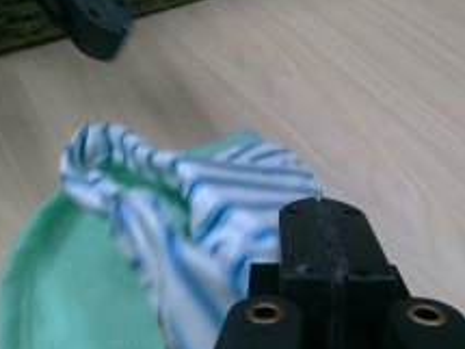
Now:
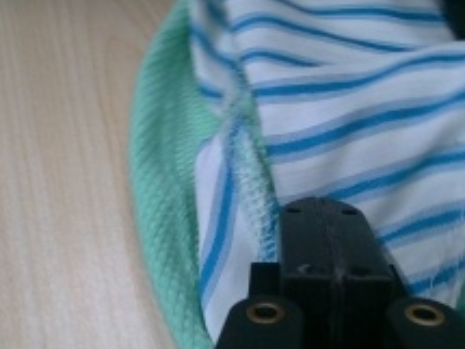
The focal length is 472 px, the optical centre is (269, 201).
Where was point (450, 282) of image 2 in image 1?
out of view
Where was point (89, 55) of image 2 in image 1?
out of view
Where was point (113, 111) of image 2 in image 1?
out of view
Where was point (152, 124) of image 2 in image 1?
[22, 296]
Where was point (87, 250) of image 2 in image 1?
out of view
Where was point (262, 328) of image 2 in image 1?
on the gripper
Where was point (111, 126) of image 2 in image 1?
out of view
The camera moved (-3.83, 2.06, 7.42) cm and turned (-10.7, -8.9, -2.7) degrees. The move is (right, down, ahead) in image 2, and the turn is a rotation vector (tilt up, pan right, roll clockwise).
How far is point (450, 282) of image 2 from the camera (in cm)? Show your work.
In image 1: out of view, so can't triangulate
Estimated depth ≈ 8.5 cm
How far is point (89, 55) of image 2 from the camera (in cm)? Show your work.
In image 1: out of view, so can't triangulate
Estimated depth ≈ 17.0 cm
